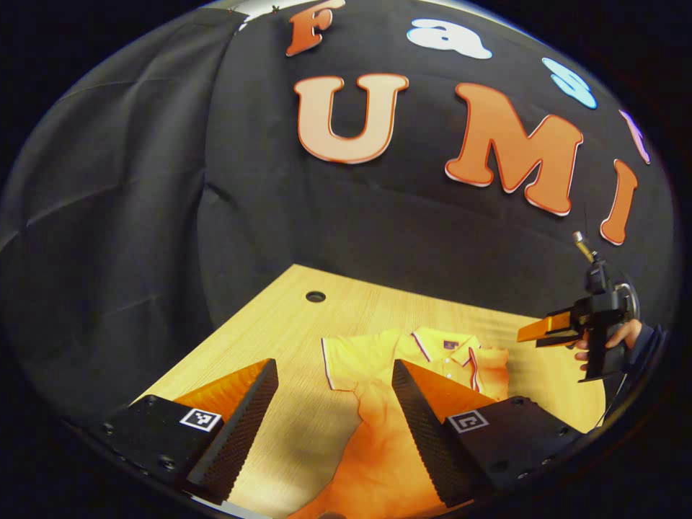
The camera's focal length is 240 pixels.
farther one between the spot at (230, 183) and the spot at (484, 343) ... the spot at (230, 183)
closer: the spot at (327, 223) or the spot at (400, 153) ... the spot at (400, 153)
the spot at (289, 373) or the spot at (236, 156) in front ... the spot at (289, 373)
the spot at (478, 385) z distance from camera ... 35.4 centimeters
